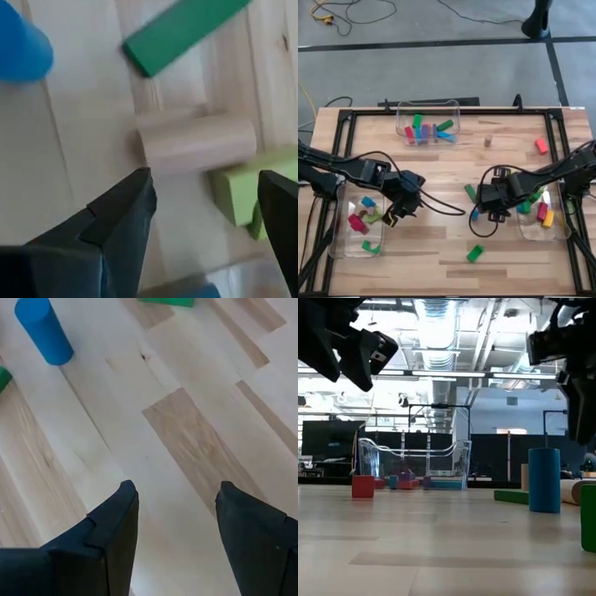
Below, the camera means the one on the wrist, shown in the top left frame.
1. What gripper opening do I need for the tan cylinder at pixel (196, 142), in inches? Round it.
About 1 in across.
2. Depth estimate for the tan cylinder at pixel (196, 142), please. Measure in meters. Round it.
Looks like 0.16 m.
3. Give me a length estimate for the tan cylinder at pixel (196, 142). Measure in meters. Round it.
That's around 0.06 m.
